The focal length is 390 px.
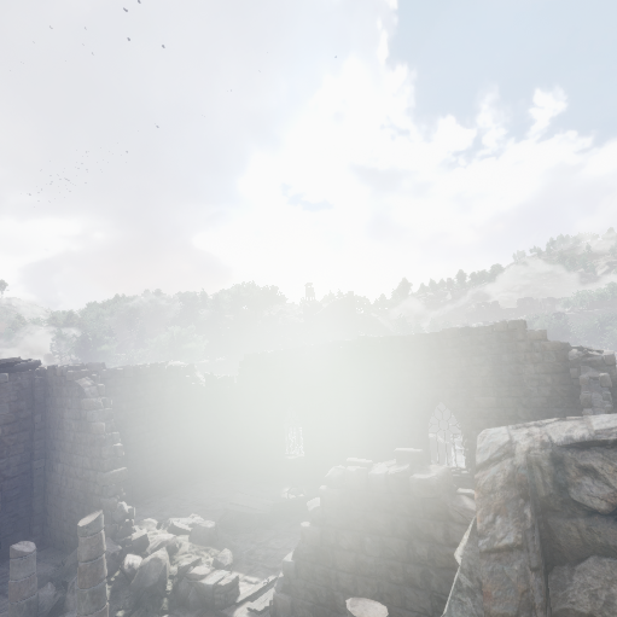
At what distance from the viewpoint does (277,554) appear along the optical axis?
1280 cm

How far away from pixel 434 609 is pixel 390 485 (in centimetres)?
213

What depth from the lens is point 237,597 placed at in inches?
409

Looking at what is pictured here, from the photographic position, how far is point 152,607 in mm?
10459

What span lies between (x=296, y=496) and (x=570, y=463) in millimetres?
16375

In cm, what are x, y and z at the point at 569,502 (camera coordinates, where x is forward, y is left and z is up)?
(190, -130, -97)

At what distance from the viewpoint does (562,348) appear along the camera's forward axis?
551 inches

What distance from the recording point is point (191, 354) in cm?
7741

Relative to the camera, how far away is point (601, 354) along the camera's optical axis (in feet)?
43.4

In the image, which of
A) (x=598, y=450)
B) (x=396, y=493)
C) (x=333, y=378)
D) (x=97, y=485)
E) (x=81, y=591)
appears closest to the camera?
(x=598, y=450)

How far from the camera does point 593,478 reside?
6.06 feet

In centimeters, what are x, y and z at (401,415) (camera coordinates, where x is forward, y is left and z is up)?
(1733, -422, -489)

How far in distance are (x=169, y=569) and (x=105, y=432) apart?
503cm

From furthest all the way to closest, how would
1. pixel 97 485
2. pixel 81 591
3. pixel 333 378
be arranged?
pixel 333 378
pixel 97 485
pixel 81 591

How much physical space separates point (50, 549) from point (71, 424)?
4908 millimetres

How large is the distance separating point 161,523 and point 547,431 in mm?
16973

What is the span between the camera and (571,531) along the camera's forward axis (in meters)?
1.89

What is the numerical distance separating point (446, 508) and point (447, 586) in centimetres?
132

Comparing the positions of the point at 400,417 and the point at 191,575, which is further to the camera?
the point at 400,417

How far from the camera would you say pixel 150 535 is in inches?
522

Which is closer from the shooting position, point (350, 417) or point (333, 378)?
point (350, 417)

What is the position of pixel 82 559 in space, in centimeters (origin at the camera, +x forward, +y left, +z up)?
(842, 481, -540)
